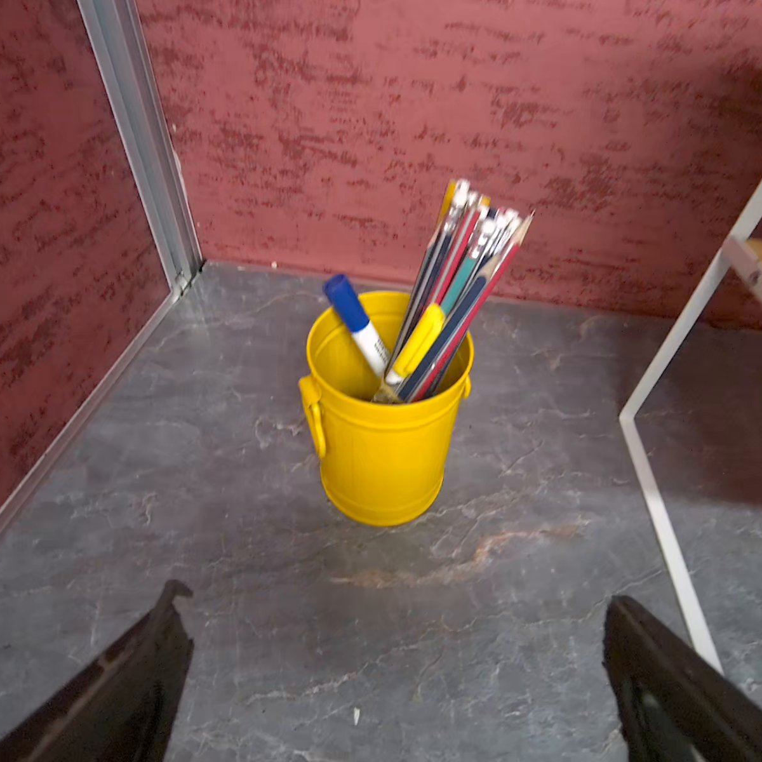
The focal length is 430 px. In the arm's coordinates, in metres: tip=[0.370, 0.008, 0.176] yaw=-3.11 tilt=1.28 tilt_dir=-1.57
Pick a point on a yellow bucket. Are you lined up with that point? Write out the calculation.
Yellow bucket: at (386, 435)
Going straight down, the gripper lands at: (367, 751)
Offset right in the picture ≈ 0.001 m
Offset up in the picture ≈ 0.110 m
Picture right, in the arm's axes = (cos(yaw), sin(yaw)) = (cos(-3.11), sin(-3.11)) = (-1.000, -0.032)
Picture up, in the arm's axes = (-sin(yaw), cos(yaw)) = (0.032, -1.000)
Move = offset right × picture right + offset up × picture up = 0.001 × (-1.000, -0.032) + 0.110 × (0.032, -1.000) = (0.003, -0.110) m
Target = tip + move = (0.370, 0.008) + (0.003, -0.110) = (0.373, -0.102) m
Distance to move = √(0.003² + (-0.110)²) = 0.110 m
Lined up (within 0.02 m)? 0.110 ≥ 0.02, so no
